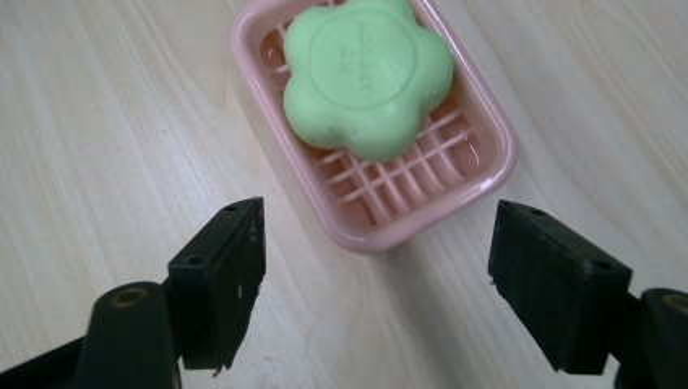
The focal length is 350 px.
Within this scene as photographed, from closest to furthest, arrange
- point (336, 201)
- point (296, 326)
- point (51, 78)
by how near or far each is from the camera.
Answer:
point (336, 201) → point (296, 326) → point (51, 78)

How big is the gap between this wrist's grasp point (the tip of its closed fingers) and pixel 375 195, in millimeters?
42

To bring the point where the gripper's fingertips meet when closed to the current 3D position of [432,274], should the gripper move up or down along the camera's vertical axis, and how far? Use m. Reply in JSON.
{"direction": "down", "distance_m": 0.031}

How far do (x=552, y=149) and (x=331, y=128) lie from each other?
111 millimetres

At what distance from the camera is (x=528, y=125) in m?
0.168

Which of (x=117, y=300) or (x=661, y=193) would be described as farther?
(x=661, y=193)

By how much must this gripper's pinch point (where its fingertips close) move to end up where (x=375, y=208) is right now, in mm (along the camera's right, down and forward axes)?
(5, 0, 40)

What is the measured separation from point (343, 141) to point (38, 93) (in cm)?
18.4

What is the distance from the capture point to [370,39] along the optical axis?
0.409 feet

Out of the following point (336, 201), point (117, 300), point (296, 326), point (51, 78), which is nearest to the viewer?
point (117, 300)

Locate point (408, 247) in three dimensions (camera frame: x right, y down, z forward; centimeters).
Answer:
(3.1, 2.5, 16.7)

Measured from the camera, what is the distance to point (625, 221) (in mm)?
160

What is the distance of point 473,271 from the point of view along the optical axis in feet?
0.535

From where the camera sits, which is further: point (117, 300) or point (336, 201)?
point (336, 201)

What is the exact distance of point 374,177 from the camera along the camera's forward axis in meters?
0.157

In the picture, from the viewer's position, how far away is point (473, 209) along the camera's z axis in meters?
0.166

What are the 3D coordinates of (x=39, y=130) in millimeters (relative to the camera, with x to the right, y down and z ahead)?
(-166, -35, 191)

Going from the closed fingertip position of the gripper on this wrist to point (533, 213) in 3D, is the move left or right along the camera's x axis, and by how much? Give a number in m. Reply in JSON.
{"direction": "right", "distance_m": 0.039}

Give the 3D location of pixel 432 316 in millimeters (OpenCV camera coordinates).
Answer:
(41, 57, 162)

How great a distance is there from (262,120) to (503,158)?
11.5cm

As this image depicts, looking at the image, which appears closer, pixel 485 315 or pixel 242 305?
pixel 242 305

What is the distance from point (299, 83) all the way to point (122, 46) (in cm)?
13.1

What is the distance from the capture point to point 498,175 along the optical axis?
5.33 inches

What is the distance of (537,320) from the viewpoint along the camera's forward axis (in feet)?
0.258

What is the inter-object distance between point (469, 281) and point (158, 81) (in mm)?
189

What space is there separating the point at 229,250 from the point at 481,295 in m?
0.129

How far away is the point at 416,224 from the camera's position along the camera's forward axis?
13.6 centimetres
